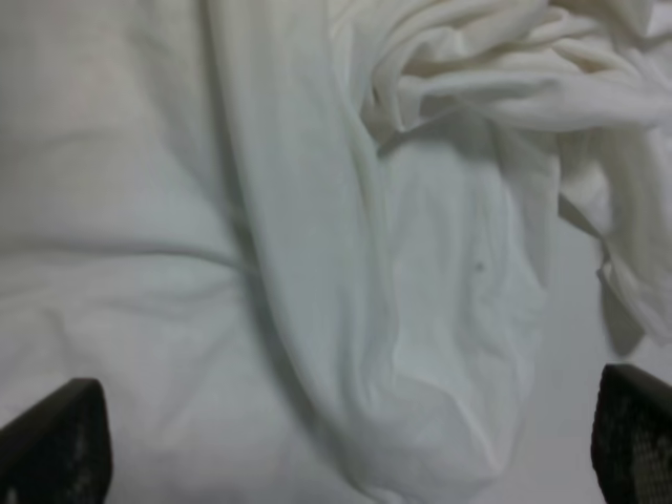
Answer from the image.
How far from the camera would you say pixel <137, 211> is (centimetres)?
23.8cm
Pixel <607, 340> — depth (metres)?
0.318m
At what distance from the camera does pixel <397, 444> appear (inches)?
9.7in
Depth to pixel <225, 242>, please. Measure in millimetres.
248mm
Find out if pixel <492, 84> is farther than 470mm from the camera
no
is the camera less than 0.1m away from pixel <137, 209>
no
